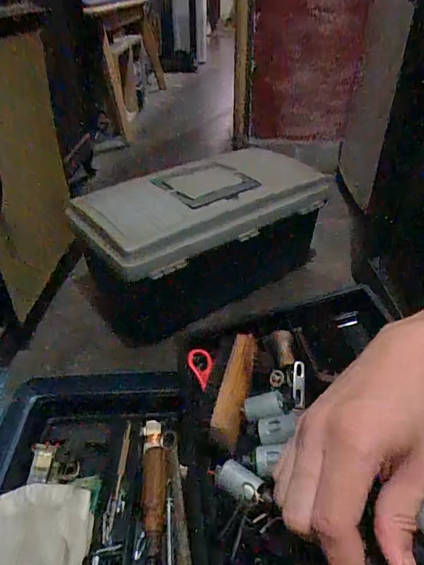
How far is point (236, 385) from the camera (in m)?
0.352
